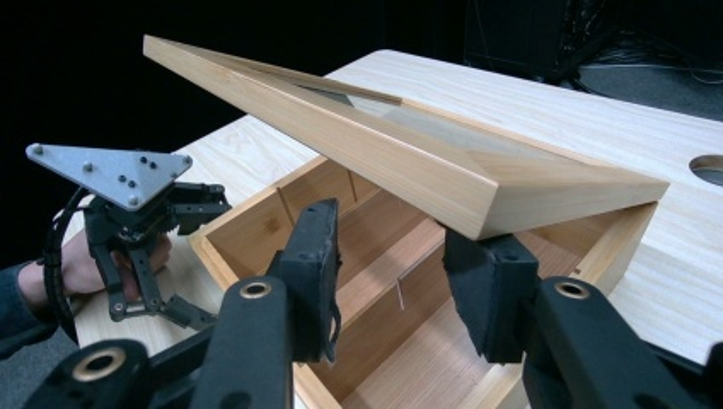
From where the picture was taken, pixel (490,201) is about 2.7 in away.
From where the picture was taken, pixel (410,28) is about 60.4 in away.
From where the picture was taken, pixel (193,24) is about 34.8 in away.
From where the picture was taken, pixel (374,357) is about 9.5 in away.
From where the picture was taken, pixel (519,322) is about 2.8 in away.
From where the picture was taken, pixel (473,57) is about 74.3 in away.
